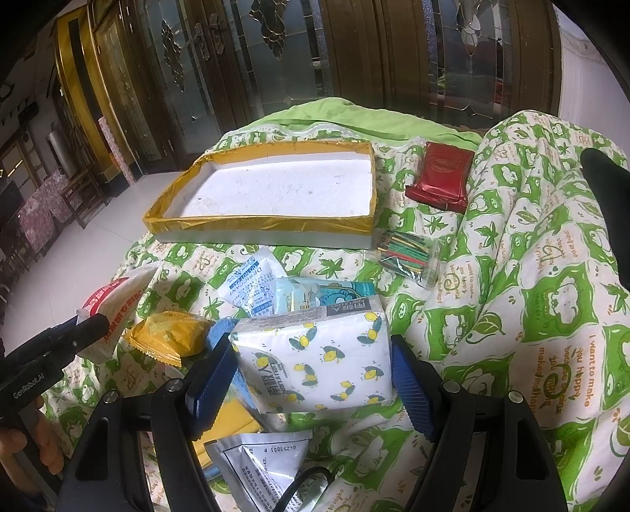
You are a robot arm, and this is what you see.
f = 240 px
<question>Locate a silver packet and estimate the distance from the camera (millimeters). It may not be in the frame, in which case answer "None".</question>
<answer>(260,465), 108 mm</answer>
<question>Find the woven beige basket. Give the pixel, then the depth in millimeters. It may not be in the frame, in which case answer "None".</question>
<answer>None</answer>
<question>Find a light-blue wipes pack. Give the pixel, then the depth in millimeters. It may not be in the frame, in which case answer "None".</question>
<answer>(323,292), 174 mm</answer>
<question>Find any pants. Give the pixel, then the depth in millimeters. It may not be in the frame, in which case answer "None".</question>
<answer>None</answer>
